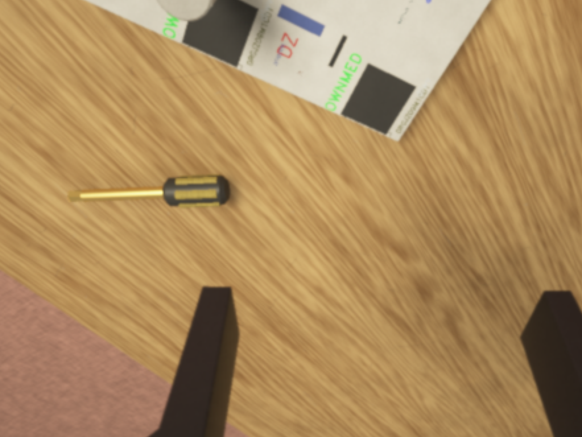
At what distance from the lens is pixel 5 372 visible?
1.695 m

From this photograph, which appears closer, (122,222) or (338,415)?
(122,222)

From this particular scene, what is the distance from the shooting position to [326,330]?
0.455 m

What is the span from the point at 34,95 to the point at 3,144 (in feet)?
0.166

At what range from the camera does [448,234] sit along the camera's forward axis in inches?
14.51

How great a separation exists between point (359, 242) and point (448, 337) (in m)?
0.148

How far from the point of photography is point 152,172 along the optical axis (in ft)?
1.167

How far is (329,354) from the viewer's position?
478mm

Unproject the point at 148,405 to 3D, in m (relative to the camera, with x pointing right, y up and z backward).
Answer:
(-0.501, -0.665, -1.776)

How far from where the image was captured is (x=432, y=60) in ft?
0.896

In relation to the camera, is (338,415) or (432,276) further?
(338,415)

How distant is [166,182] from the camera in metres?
0.343

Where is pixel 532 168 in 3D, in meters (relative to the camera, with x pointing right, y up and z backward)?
(0.167, 0.035, -0.325)

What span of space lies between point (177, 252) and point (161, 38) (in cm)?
17.3

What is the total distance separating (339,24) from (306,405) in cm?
41.8

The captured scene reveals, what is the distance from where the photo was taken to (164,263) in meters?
0.414
